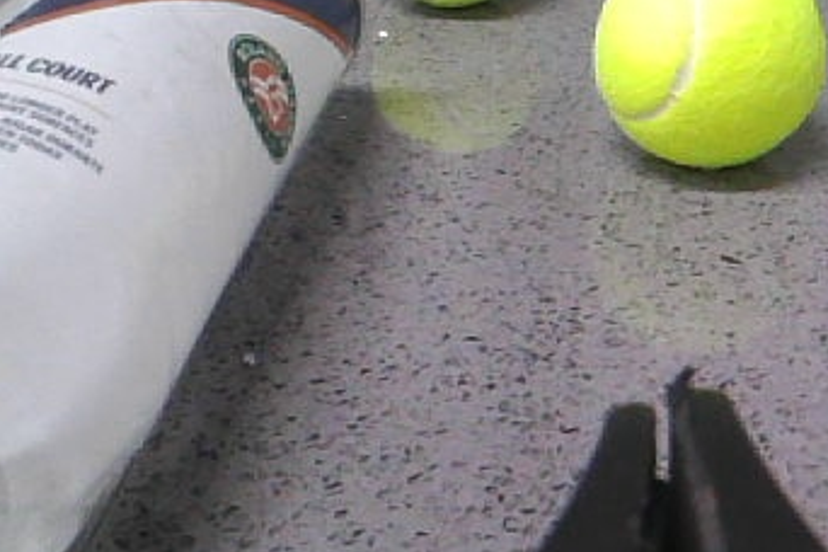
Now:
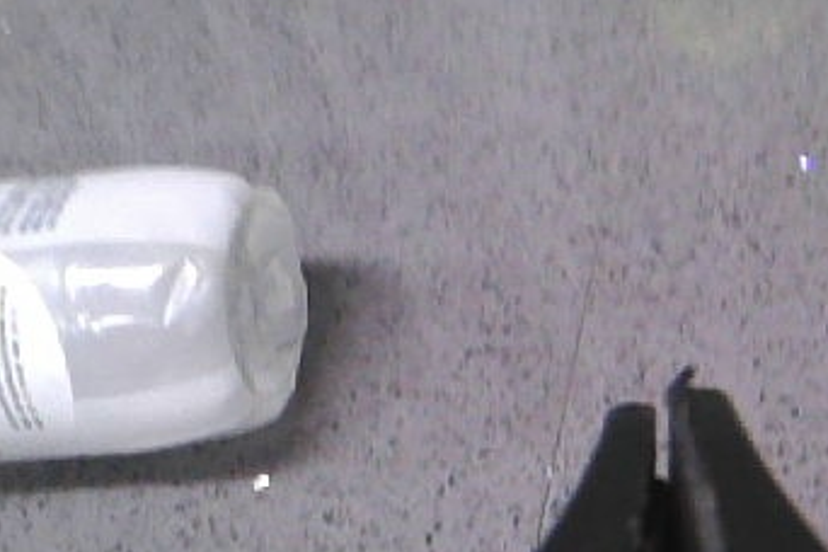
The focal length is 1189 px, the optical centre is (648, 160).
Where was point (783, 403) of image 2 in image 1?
[469, 341]
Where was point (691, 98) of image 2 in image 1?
[398, 112]
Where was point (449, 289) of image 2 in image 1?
hidden
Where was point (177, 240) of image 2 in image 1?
out of view
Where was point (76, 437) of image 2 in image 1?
out of view
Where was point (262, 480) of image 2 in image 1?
out of view
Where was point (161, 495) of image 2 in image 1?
out of view
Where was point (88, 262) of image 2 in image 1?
out of view
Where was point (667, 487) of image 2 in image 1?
on the gripper
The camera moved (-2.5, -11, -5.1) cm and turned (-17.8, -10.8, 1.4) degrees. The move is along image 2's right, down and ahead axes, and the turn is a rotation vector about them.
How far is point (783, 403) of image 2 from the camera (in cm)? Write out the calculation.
In image 1: (469, 341)
Lens distortion: small
Without the rotation = (469, 341) rotated by (17.8, 10.8, -1.4) degrees = (696, -31)
Shift in y = -31 − 403 = -434 px
Pixels from centre = -31 − 160 = -191 px
Depth = (focal length × move down − pixels from centre × move ahead) / shift = (1189 × (-11) − (-191) × (-5.1)) / (-434) = (-13079 − 974.1) / (-434) = -14053.1 / (-434) = 32.4 cm
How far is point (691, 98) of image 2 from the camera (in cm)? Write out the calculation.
In image 1: (398, 112)
Lens distortion: small
Without the rotation = (398, 112) rotated by (17.8, 10.8, -1.4) degrees = (613, -267)
Shift in y = -267 − 98 = -365 px
Pixels from centre = -267 − 160 = -427 px
Depth = (focal length × move down − pixels from centre × move ahead) / shift = (1189 × (-11) − (-427) × (-5.1)) / (-365) = (-13079 − 2177.7) / (-365) = -15256.7 / (-365) = 41.8 cm
